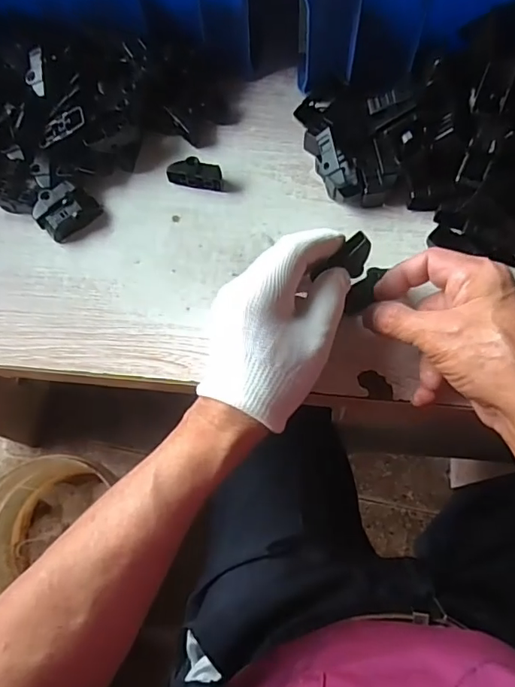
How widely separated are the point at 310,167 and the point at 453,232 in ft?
0.436

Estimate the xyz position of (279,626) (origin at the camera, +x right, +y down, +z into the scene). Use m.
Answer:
(0.018, 0.238, 0.431)

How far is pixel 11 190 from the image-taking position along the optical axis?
0.424m

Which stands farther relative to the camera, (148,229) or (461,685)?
(148,229)

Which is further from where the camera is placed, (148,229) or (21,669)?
(148,229)

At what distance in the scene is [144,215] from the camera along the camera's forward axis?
1.401ft

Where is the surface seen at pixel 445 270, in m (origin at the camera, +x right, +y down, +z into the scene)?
(0.122, -0.047, 0.330)

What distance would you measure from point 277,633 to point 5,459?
2.952 feet

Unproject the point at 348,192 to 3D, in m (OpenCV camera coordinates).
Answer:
(0.072, -0.120, 0.406)

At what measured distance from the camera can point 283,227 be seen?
41.8 centimetres

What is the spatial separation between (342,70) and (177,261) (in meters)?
0.212

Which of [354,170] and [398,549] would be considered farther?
[398,549]

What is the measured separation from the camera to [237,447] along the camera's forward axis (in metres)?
0.310

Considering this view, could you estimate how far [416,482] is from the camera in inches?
42.28

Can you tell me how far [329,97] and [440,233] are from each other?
0.523 feet

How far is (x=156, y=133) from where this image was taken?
1.465ft

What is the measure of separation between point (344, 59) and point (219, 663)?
0.506m

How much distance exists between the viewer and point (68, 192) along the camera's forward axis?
1.385ft

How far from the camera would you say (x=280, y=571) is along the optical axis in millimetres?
483

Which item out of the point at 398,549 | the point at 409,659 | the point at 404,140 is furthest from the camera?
the point at 398,549

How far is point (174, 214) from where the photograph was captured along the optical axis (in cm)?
42.6

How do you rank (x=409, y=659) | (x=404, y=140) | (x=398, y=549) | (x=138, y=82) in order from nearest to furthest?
(x=409, y=659) < (x=404, y=140) < (x=138, y=82) < (x=398, y=549)

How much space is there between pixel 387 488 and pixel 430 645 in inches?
30.44
